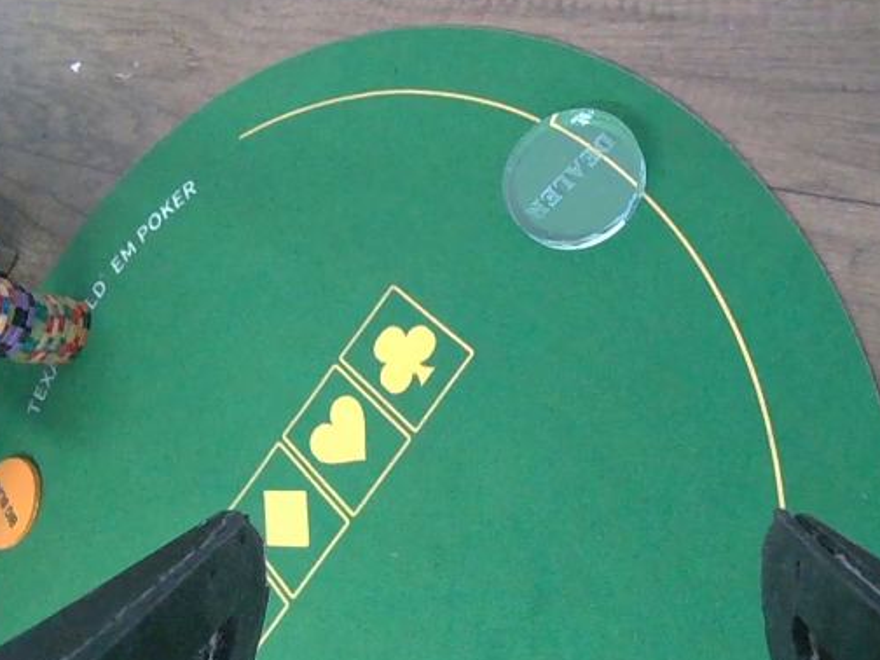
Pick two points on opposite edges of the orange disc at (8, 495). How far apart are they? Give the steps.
True size ≈ 4.9 cm
Edge pixels: (8, 458), (8, 547)
Size in the image = 547 - 458 = 89 px
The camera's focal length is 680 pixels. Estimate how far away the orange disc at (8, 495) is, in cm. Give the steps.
Depth = focal length × true size / size in the image = 680 × 4.9 / 89 = 37.4 cm
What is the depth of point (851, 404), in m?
0.228
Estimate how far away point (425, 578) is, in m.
0.272
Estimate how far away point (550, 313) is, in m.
0.280
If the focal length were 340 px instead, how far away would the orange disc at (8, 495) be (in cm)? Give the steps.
Depth = focal length × true size / size in the image = 340 × 4.9 / 89 = 18.7 cm
